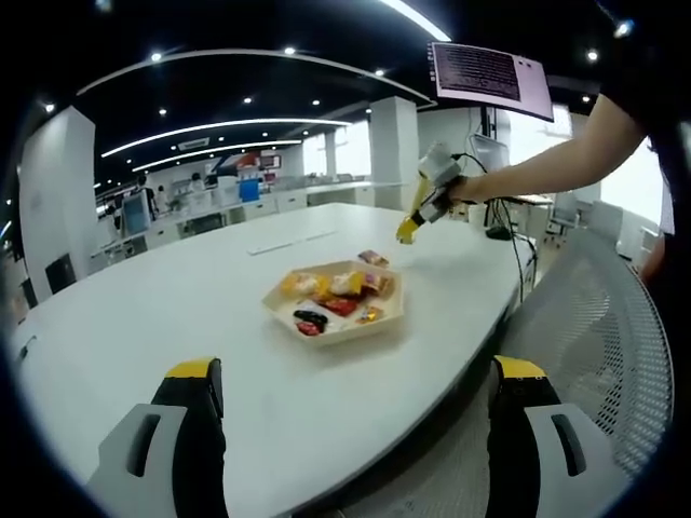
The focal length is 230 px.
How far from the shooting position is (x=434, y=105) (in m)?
3.914

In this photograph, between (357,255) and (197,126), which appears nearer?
(357,255)

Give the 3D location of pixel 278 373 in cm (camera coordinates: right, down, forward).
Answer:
(-8.5, 12.5, 22.2)

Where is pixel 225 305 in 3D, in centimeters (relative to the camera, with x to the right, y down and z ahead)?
(-23.1, 7.8, 35.5)

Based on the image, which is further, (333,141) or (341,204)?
(333,141)

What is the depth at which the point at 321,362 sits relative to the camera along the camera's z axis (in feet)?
0.790

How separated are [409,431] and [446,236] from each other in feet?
1.957

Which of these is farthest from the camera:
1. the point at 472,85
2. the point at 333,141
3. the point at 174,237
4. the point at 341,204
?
the point at 333,141

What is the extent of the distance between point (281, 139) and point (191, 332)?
642.0 cm

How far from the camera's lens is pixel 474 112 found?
11.176 feet

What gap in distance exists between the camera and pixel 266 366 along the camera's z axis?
0.231 metres

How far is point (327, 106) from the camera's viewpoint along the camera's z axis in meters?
4.160

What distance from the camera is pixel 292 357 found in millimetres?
248

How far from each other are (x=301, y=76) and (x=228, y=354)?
410.7 centimetres

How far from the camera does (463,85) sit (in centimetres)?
65.7

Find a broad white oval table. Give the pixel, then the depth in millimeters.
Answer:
(269, 399), 188 millimeters

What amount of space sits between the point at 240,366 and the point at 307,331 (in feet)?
0.320

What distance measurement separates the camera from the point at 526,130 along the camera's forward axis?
2.660 meters
